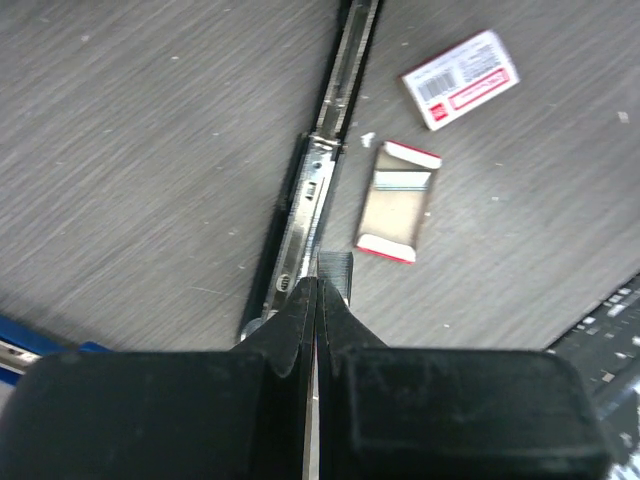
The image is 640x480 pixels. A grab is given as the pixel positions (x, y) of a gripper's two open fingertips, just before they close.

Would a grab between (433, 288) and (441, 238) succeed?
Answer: No

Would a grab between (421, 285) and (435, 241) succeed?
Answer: No

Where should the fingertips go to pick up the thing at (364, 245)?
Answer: [[377, 272], [391, 223]]

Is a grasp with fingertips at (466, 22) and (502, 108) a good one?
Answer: Yes

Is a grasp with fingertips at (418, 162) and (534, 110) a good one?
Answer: No

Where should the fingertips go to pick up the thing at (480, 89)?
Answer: [[431, 37], [477, 125]]

